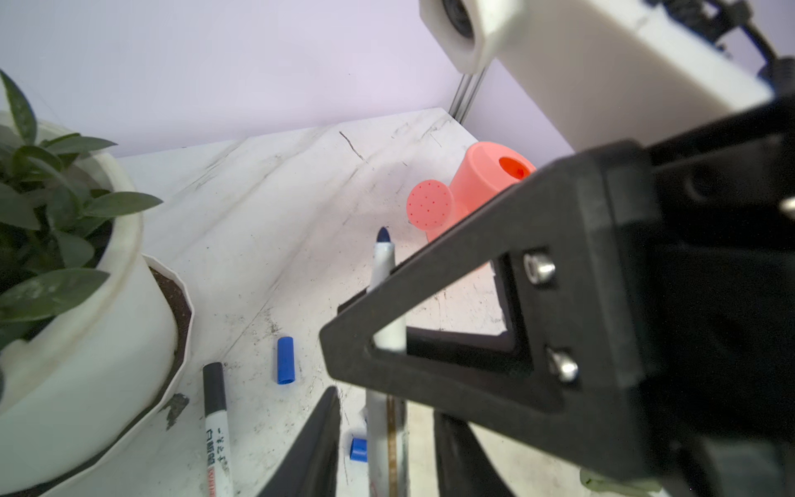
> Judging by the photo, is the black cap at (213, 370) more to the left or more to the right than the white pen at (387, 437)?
left
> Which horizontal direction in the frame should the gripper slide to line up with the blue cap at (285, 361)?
left
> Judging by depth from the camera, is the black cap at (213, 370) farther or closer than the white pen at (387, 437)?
farther
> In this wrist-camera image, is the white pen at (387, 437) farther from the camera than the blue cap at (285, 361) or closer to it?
closer
